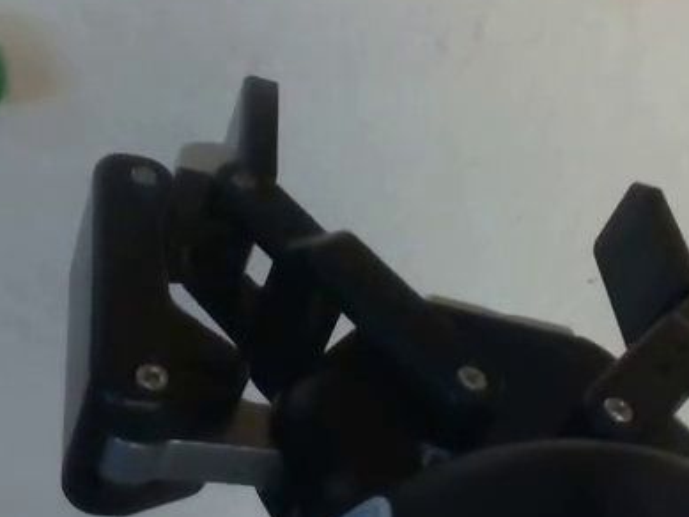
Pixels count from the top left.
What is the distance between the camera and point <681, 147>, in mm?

about 503 millimeters

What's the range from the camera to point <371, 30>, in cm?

about 45.7 centimeters

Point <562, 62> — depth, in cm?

about 47.1 centimeters

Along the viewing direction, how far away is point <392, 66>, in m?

about 0.468 meters

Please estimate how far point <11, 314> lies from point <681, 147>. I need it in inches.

about 13.3 inches

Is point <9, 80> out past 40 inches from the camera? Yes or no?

no

